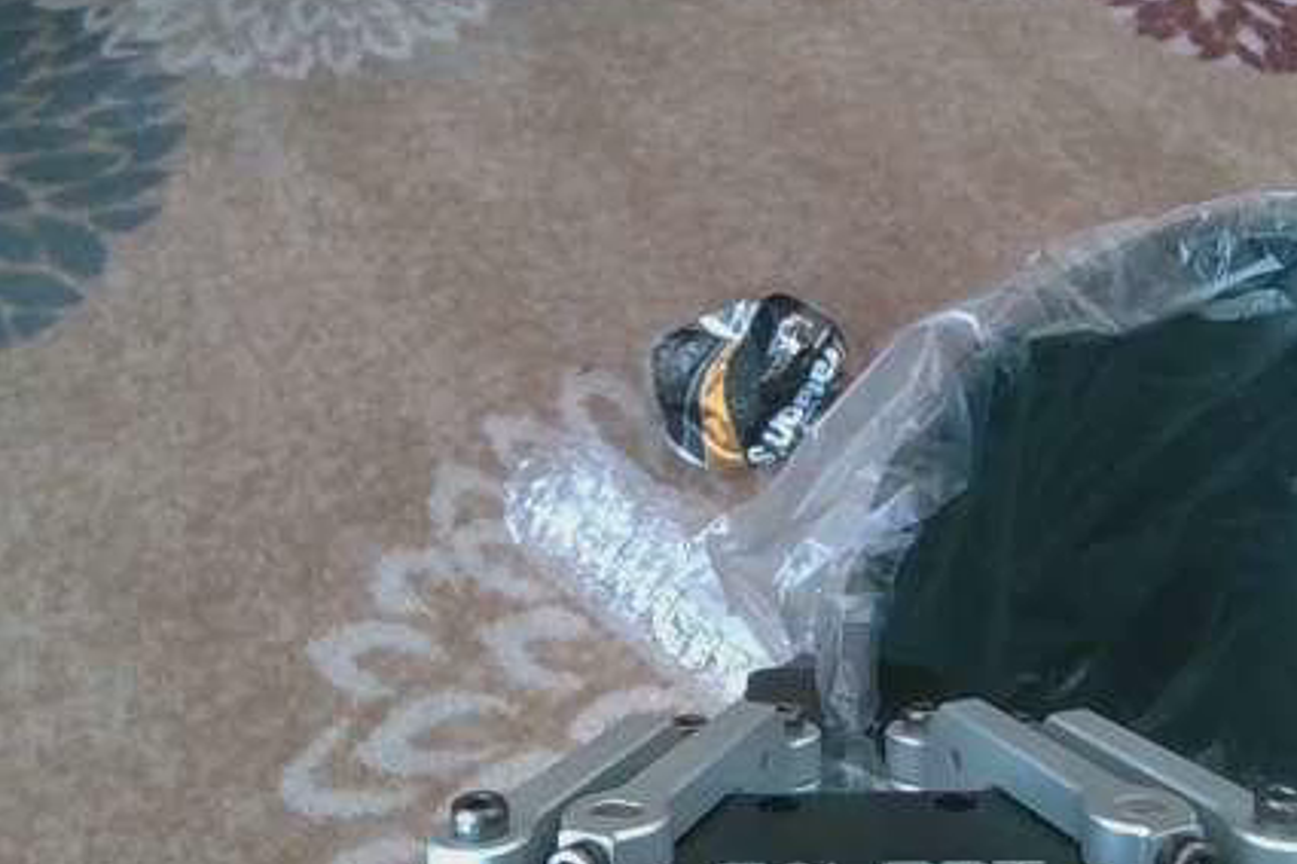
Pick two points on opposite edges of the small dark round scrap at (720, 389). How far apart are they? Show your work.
Actual size ≈ 9.4 cm
Edge pixels: (653, 402), (843, 368)
Apparent size = √((843 - 653)² + (402 - 368)²) = 193 px
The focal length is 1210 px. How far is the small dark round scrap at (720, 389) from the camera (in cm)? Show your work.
Distance from the camera = focal length · actual size / apparent size = 1210 · 9.4 / 193 = 58.9 cm
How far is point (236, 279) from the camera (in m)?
0.645
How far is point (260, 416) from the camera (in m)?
0.594
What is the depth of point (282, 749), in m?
0.495
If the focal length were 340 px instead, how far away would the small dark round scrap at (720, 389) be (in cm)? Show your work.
Distance from the camera = focal length · actual size / apparent size = 340 · 9.4 / 193 = 16.6 cm
